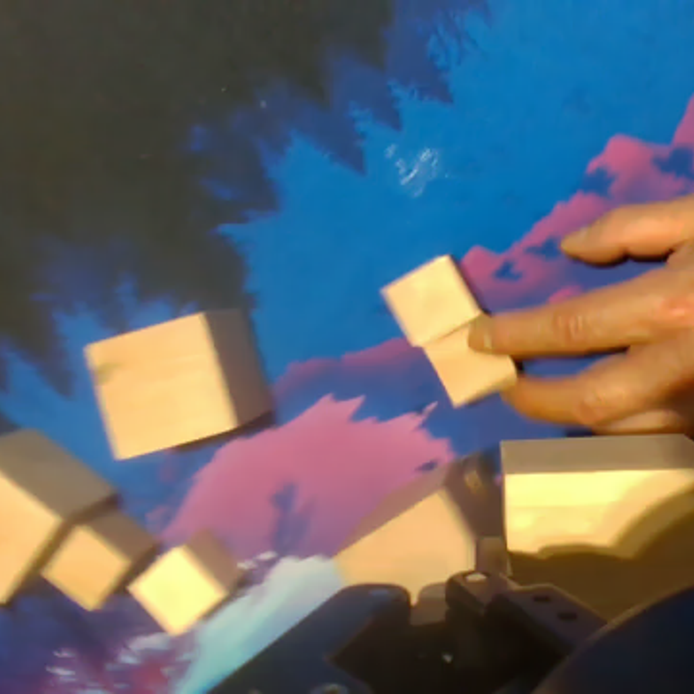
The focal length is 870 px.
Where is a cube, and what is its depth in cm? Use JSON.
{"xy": [180, 386], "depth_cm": 35.2}
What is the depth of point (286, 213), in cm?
39.1
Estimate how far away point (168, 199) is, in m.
0.394
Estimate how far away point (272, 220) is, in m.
0.392
